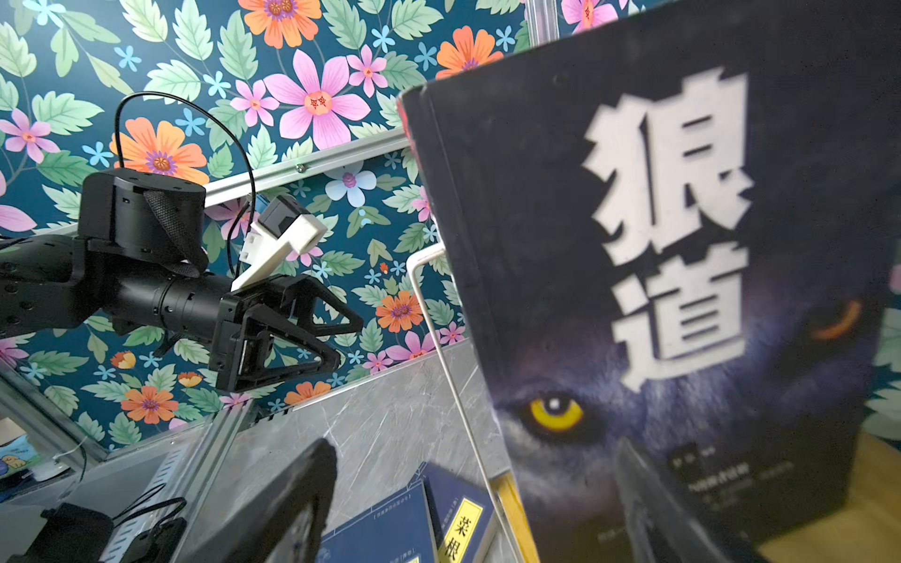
### If a spotlight crossed the photo starting at the right edge, would it light the outermost black book at (661,169) before or after lighting the centre?
before

### To stretch a string straight from the camera to one object, which needs the longer string, the outermost black book at (661,169) or the navy book at (461,509)?
the navy book

### Where would you grab the outermost black book at (661,169), its right or left side, to pull it out toward the nearest side edge of the image?
right

